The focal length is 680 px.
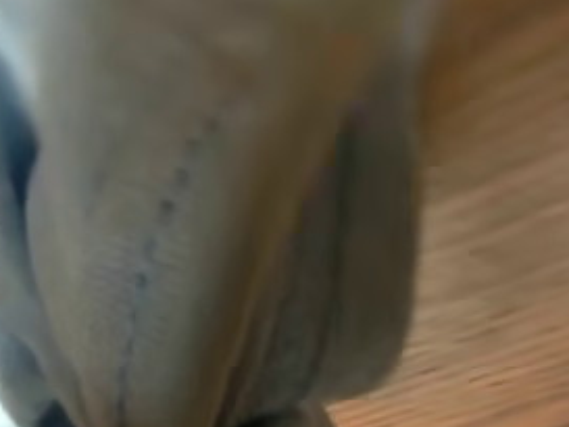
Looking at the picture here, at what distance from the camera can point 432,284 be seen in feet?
0.490

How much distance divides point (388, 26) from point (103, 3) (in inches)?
1.95

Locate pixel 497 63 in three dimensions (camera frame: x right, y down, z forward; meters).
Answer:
(0.036, -0.026, 0.123)

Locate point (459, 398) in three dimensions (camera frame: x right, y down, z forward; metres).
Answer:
(0.041, 0.044, 0.167)

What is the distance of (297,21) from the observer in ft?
0.381

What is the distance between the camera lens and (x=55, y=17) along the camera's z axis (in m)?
0.117

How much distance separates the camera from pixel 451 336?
0.157 metres

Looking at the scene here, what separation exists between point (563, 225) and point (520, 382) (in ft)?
0.140

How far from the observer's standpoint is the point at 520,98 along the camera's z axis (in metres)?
0.125

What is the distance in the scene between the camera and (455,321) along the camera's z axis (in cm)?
15.4

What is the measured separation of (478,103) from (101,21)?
69 mm

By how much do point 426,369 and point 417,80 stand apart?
7.2cm

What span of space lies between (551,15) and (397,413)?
10.0 cm

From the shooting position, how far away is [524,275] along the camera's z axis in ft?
0.479

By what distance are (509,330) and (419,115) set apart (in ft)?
0.182

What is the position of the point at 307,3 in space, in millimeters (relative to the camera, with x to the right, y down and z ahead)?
(4, -36, 115)

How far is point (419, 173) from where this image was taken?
13.5cm

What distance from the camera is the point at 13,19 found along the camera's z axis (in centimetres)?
12.0
